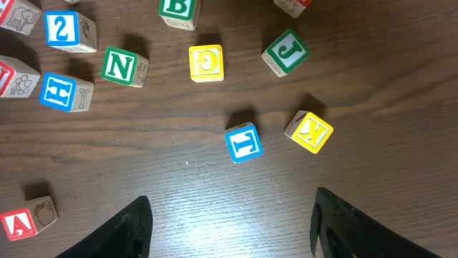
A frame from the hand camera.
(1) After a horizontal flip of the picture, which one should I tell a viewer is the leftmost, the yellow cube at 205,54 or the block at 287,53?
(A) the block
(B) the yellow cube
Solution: (A) the block
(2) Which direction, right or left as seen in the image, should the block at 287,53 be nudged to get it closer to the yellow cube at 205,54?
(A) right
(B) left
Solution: (B) left
